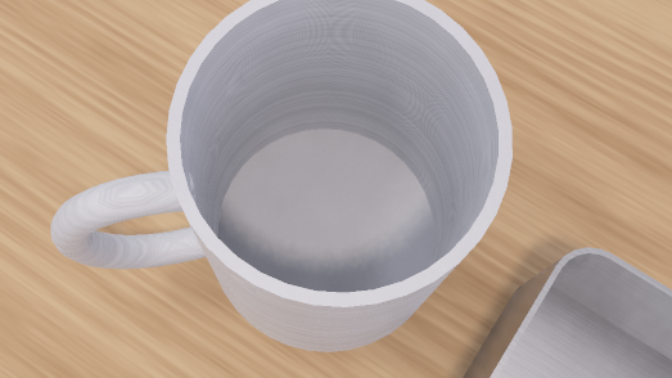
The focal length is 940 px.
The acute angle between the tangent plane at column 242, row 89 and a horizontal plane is 90 deg.
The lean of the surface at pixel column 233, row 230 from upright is 90 deg.
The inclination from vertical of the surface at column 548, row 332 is 90 deg.
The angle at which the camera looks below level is 75 deg.
